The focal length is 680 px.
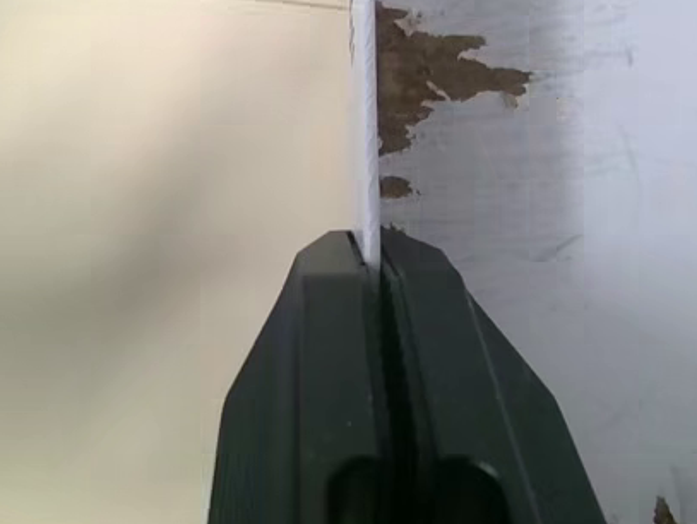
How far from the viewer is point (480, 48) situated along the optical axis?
0.489 ft

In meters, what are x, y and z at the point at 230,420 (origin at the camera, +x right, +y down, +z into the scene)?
(-0.011, 0.015, 0.064)

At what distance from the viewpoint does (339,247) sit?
87mm

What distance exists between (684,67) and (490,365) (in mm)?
124

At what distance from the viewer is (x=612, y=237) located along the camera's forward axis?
0.14 m

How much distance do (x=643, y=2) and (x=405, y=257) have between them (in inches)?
4.65

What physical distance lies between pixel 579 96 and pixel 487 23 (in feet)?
0.09

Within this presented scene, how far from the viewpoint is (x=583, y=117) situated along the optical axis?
14.9cm

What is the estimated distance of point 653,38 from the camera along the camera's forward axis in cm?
15.8

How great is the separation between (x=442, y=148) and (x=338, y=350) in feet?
0.28

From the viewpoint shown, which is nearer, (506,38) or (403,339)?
(403,339)

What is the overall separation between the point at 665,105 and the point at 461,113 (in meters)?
0.05

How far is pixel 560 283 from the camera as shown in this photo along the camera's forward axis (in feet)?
0.46

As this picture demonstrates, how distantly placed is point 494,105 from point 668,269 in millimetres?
49

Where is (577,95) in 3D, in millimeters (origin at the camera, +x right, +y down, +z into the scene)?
(50, -37, 150)

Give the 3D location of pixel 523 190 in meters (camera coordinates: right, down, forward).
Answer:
(0.036, -0.015, 0.143)

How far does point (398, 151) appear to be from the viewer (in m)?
0.14

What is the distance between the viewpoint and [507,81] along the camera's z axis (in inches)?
5.84

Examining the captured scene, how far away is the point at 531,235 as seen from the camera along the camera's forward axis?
0.464 feet
